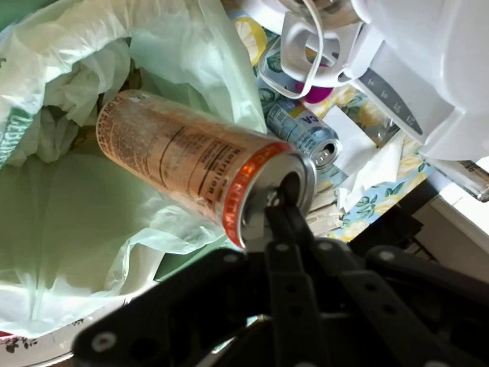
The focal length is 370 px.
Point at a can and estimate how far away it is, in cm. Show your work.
Position in the image: (295, 124)
Opposite edges: (273, 106), (336, 158)
Size in the image = √((336 − 273)² + (158 − 106)²) = 82 px
Actual size ≈ 12.3 cm
Distance = focal length × actual size ÷ size in the image = 370 × 12.3 ÷ 82 = 55.5 cm
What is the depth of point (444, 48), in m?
0.213
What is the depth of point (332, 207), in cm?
81.3
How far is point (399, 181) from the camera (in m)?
0.896
